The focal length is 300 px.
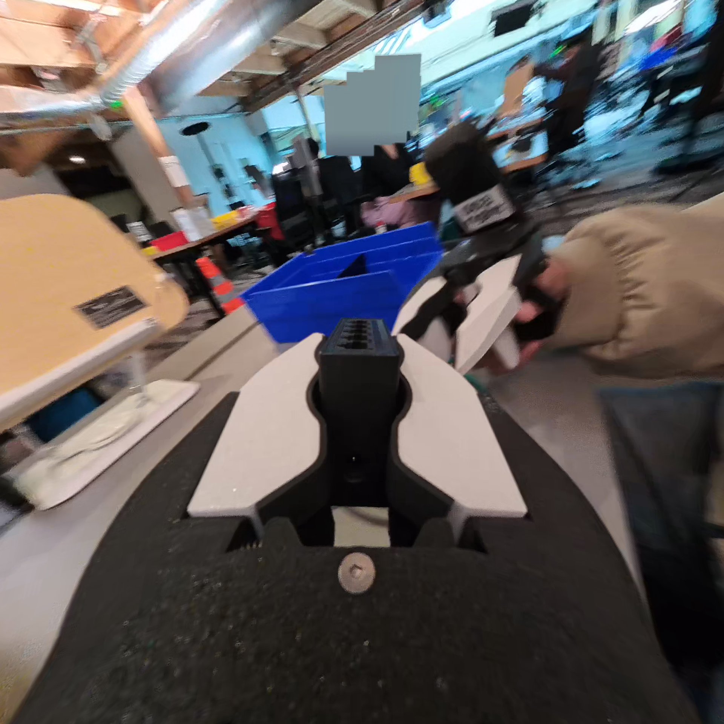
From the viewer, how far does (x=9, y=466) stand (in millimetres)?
1931

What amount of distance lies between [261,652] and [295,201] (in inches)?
131.30

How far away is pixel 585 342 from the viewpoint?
28.1 cm

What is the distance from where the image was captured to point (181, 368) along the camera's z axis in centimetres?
59.8

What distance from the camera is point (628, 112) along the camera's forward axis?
4.205 metres

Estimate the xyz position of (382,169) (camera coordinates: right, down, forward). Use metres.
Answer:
(0.129, -1.235, 1.944)

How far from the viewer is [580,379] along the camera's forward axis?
27.5 cm

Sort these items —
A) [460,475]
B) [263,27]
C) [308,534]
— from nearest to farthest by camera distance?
1. [460,475]
2. [308,534]
3. [263,27]

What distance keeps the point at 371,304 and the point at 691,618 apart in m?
0.398

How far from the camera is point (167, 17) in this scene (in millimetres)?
3351

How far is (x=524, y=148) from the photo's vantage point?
61.98 inches

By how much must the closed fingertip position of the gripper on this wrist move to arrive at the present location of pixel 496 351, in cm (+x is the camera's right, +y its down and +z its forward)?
(8.7, 0.3, 5.1)

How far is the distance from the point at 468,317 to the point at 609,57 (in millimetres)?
5046

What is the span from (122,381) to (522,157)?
2.721m

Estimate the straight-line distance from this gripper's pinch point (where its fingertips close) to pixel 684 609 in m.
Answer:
0.321

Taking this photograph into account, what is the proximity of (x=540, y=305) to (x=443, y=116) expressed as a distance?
213.80 inches

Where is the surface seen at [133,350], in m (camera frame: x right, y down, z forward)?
(-0.306, -0.015, 0.407)

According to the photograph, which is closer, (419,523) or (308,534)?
(419,523)

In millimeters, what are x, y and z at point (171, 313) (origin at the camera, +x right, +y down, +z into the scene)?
(-281, -72, 447)

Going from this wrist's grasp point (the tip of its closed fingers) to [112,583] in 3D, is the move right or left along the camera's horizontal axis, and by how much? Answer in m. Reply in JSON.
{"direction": "left", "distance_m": 0.041}

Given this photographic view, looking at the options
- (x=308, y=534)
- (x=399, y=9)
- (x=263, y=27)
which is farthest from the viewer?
(x=399, y=9)

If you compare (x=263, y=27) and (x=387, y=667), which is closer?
(x=387, y=667)

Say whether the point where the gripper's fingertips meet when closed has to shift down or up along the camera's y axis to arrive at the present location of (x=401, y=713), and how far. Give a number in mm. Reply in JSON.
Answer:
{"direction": "down", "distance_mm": 52}

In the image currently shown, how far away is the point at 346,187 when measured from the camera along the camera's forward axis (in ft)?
7.433

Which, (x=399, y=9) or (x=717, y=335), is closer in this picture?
(x=717, y=335)

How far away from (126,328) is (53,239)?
0.157m

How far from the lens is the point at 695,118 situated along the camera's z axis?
94.06 inches
